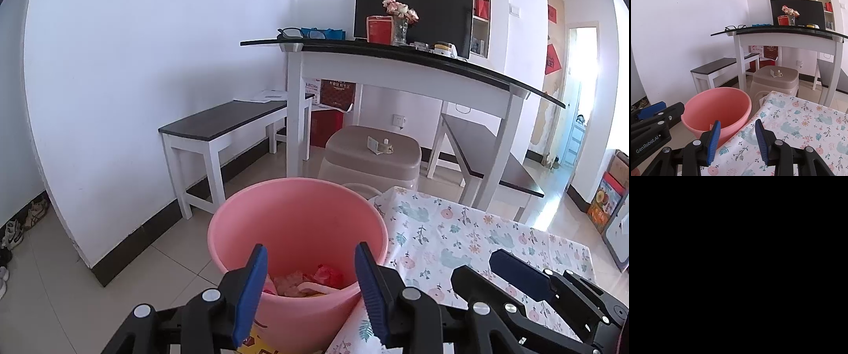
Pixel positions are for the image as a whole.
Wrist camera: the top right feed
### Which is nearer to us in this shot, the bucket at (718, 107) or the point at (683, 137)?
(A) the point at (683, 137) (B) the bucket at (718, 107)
B

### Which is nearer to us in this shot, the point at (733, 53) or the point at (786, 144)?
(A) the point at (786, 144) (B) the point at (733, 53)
A

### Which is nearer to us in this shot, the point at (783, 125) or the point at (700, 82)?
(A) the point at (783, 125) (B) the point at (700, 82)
A

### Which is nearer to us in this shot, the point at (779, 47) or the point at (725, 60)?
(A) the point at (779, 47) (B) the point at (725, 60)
B

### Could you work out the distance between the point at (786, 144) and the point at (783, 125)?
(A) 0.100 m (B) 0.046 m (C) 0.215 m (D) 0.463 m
C

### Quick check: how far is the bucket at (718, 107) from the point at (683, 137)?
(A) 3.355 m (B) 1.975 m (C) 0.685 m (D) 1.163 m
C

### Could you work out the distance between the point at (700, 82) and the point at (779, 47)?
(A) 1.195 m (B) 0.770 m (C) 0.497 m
A

